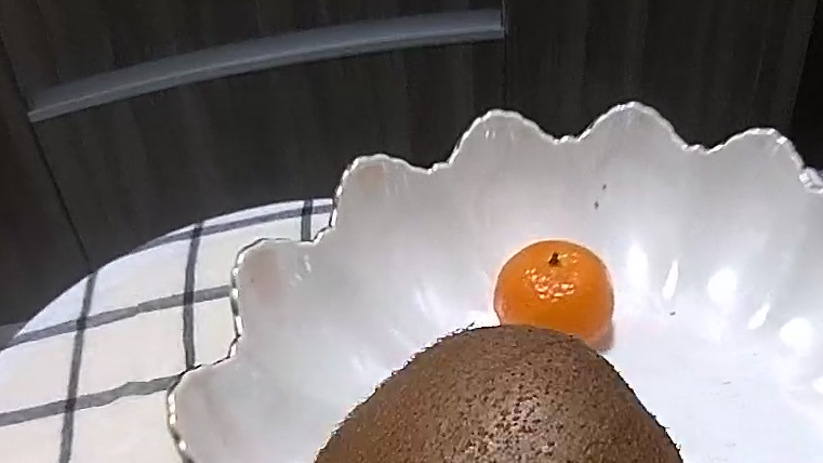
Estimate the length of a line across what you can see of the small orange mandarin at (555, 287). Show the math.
Real span: about 4.8 cm
Edges: (499, 272), (614, 304)
Apparent span = sqrt((614 - 499)^2 + (304 - 272)^2) = 119 px
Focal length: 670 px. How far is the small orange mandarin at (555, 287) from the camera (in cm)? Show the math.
Distance from the camera = focal length * real span / apparent span = 670 * 4.8 / 119 = 27.0 cm
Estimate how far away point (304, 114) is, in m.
0.737
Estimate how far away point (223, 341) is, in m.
0.289
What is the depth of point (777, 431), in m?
0.241
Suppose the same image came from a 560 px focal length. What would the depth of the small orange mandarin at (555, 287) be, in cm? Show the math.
Distance from the camera = focal length * real span / apparent span = 560 * 4.8 / 119 = 22.6 cm
